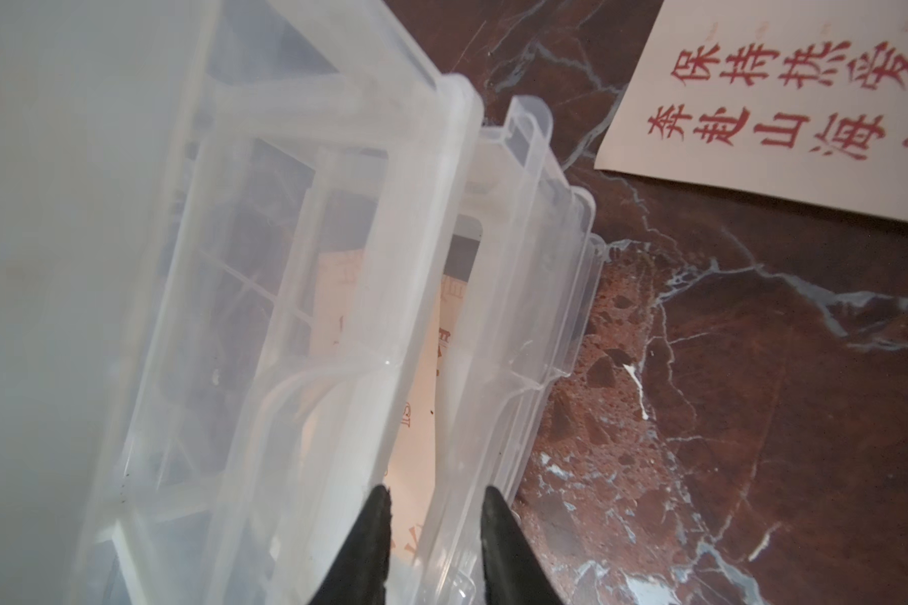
1. Move the jaws to point at the postcard seen at x=777, y=120: how far each way (centimeters)? Round it.
16 cm to the right / 9 cm up
2. How much reach is still needed along the approach axis to get level with the postcard seen at x=777, y=120 (centimeters)? Round it.
12 cm
